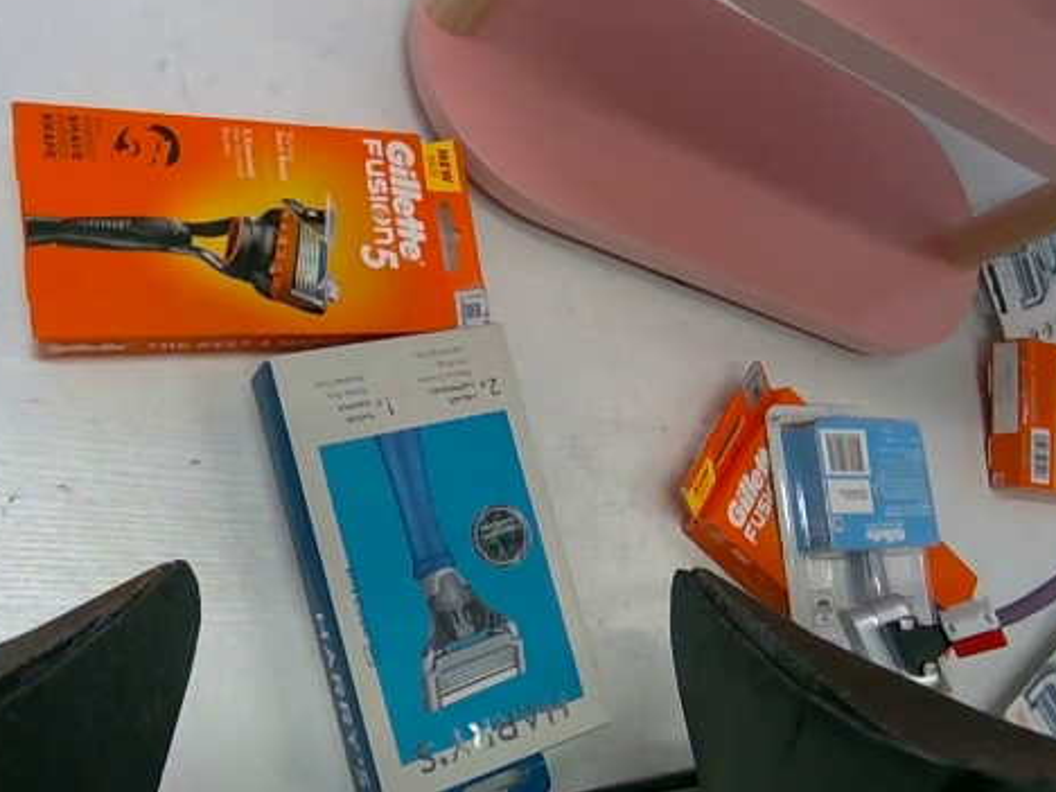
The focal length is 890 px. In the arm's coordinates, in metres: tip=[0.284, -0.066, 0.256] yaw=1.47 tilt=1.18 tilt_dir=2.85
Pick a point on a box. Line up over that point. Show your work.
Box: pixel (414, 490)
Where the gripper would land: (214, 652)
Error right in the image ~ 0.071 m
Error up in the image ~ 0.069 m
Image right, in the arm's axes = (cos(yaw), sin(yaw)) = (cos(1.47), sin(1.47)) = (0.101, 0.995)
Image up, in the arm's axes = (-sin(yaw), cos(yaw)) = (-0.995, 0.101)
Move = error right * image right + error up * image up = 0.071 * (0.101, 0.995) + 0.069 * (-0.995, 0.101) = (-0.061, 0.078) m
Target = tip + move = (0.284, -0.066) + (-0.061, 0.078) = (0.223, 0.012) m
Length of the move = sqrt((-0.061)**2 + 0.078**2) = 0.099 m
Lined up to begin with (within 0.02 m)? 0.099 >= 0.02, so no
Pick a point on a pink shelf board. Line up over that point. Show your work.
Pink shelf board: pixel (623, 109)
Where the gripper would land: (214, 652)
Error right in the image ~ 0.184 m
Error up in the image ~ 0.291 m
Image right, in the arm's axes = (cos(yaw), sin(yaw)) = (cos(1.47), sin(1.47)) = (0.101, 0.995)
Image up, in the arm's axes = (-sin(yaw), cos(yaw)) = (-0.995, 0.101)
Move = error right * image right + error up * image up = 0.184 * (0.101, 0.995) + 0.291 * (-0.995, 0.101) = (-0.271, 0.212) m
Target = tip + move = (0.284, -0.066) + (-0.271, 0.212) = (0.013, 0.146) m
Length of the move = sqrt((-0.271)**2 + 0.212**2) = 0.344 m
Lined up to begin with (within 0.02 m)? 0.344 >= 0.02, so no
